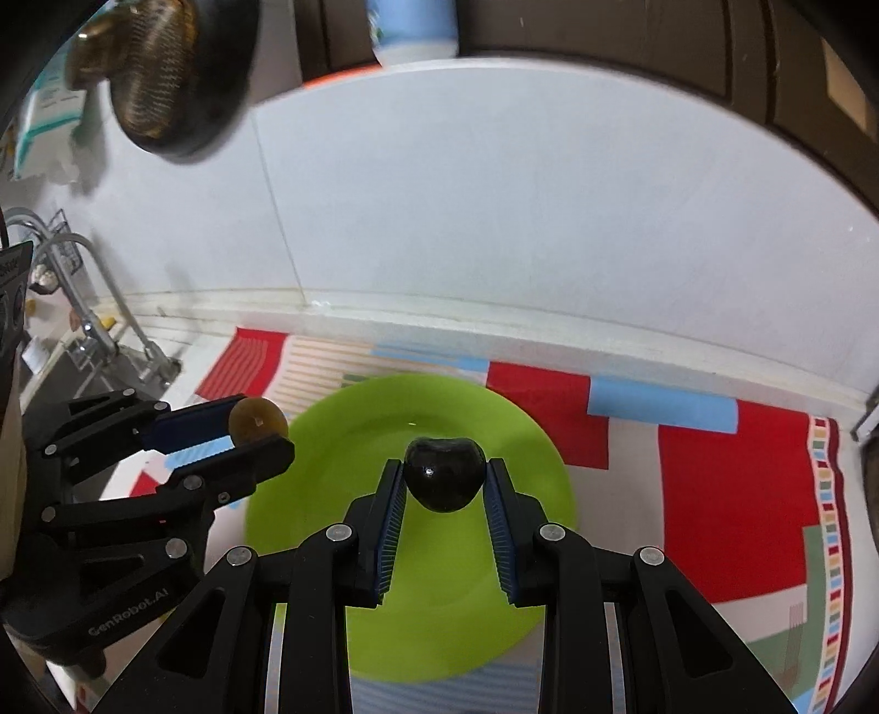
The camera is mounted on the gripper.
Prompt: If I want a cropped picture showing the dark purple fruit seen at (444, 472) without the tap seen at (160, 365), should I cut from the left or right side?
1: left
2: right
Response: 1: left

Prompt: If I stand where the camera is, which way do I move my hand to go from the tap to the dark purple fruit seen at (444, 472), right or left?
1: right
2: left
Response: 1: right

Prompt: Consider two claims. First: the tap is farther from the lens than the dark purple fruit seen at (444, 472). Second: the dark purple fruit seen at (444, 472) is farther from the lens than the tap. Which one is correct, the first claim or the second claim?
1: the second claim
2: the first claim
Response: 2: the first claim

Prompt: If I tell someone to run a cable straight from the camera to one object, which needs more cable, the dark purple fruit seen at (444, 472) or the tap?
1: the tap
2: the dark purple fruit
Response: 1: the tap

